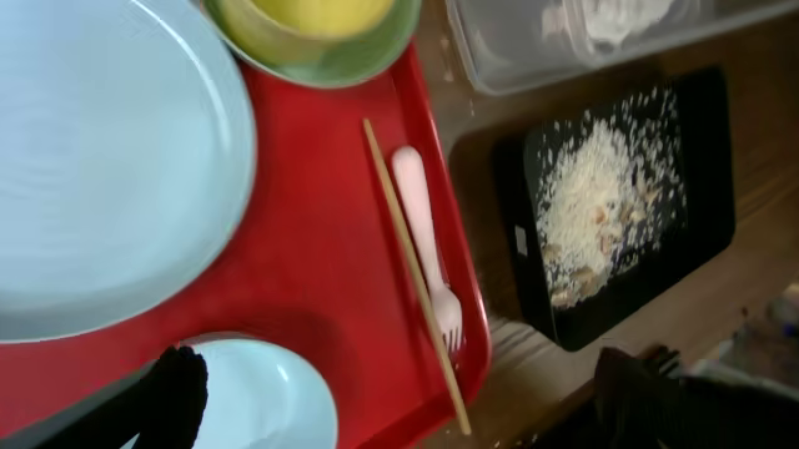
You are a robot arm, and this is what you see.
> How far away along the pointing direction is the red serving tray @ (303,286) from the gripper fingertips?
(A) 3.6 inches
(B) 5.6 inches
(B)
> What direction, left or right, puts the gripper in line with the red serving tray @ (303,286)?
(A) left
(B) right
(A)
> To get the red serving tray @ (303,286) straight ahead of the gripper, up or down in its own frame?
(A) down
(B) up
(A)
